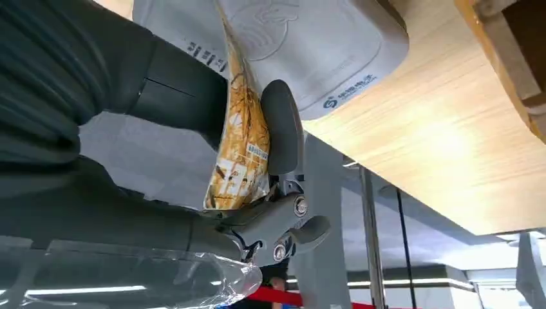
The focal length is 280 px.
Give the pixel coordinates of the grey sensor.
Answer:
(309, 45)

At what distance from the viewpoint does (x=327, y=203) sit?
4.151 ft

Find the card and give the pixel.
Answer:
(241, 145)

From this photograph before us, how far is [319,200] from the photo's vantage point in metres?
1.251

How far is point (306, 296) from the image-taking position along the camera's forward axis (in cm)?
107.2
